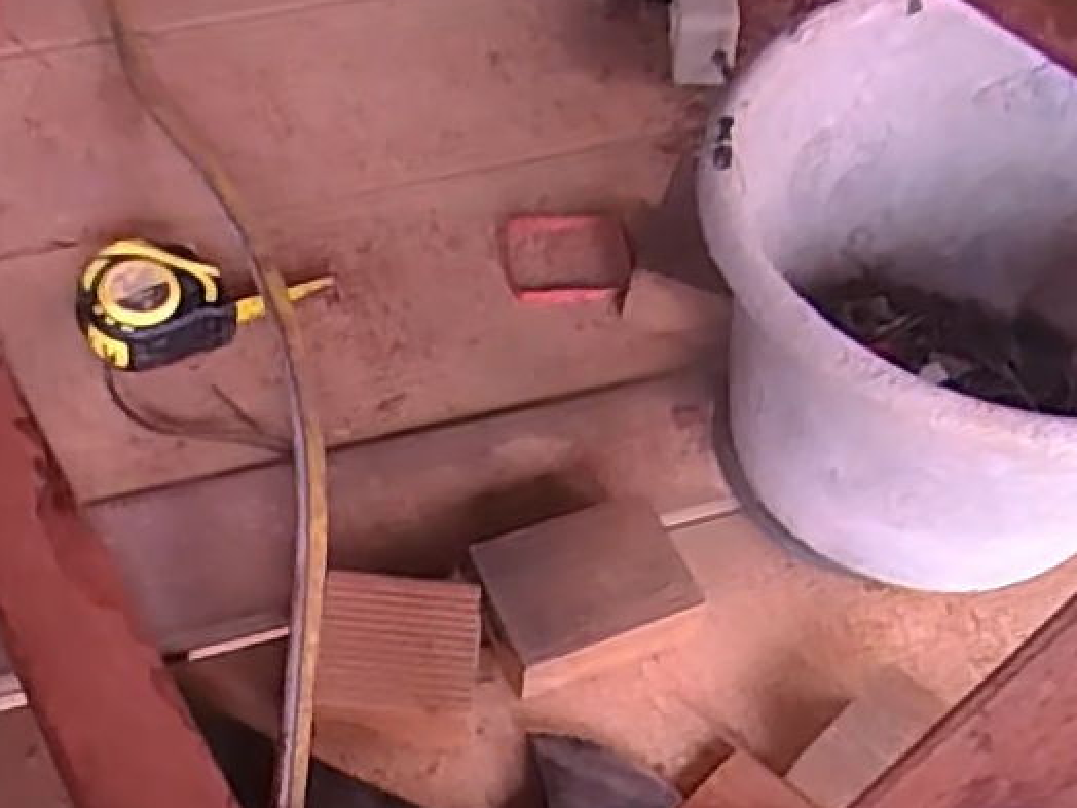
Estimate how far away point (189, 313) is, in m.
0.69
